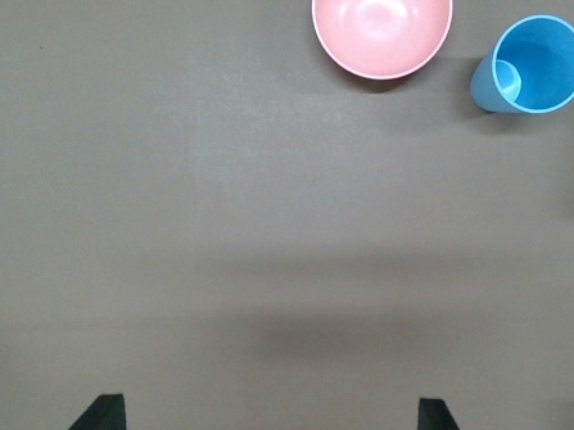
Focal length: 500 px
camera to the surface at (460,308) distance pls
Use millimeters. 552
Is the surface at (93,318) less than 300 millimeters away from where the picture was taken? Return a boolean. False
Depth to the surface at (189,95), please. Use millimeters. 547
If I'm looking through this camera, how far away is the surface at (543,137)? Use millimeters. 531
dist the surface at (93,318) to the surface at (543,137)? Use millimeters. 544
How far off is the surface at (470,167) from whoever took this picture? Use millimeters. 538
